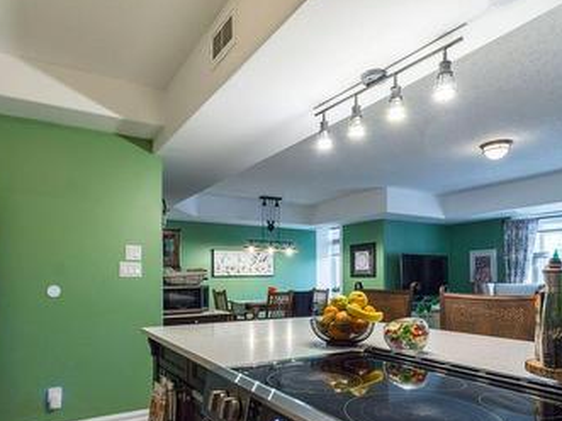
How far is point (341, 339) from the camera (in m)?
1.557
